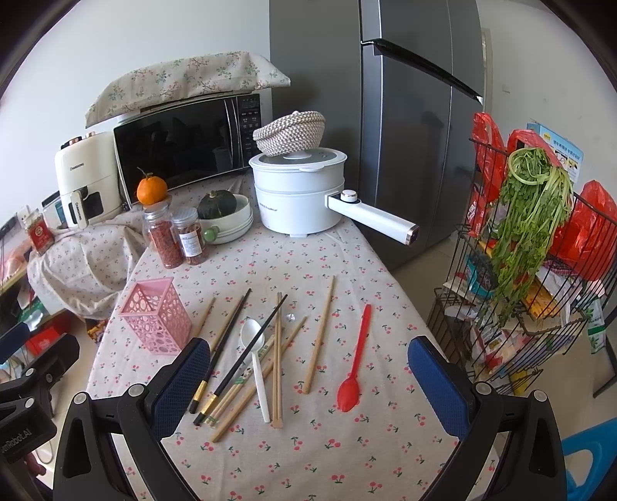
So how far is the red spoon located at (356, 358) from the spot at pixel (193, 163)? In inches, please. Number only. 25.8
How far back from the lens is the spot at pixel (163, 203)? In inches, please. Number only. 16.7
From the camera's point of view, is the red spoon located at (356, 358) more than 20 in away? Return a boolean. false
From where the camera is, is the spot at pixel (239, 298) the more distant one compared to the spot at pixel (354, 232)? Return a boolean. false
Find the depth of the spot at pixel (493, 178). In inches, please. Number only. 11.5
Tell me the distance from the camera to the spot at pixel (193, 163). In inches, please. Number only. 23.0
